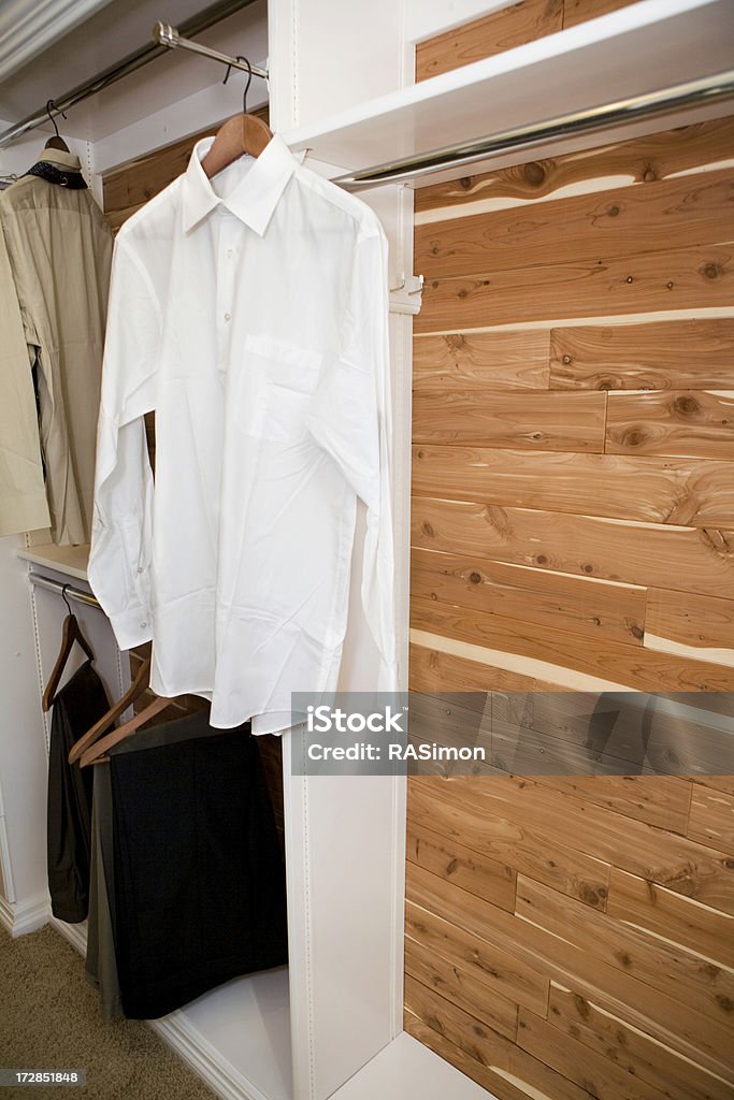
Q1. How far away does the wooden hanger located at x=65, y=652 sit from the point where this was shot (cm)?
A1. ~204.0 cm

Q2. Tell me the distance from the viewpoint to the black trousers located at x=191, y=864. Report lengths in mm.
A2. ~1718 mm

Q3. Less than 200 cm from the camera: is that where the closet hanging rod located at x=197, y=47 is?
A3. yep

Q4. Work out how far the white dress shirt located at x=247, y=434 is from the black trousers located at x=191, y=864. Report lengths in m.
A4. ~0.802 m

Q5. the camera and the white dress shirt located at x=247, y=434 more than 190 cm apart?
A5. nope

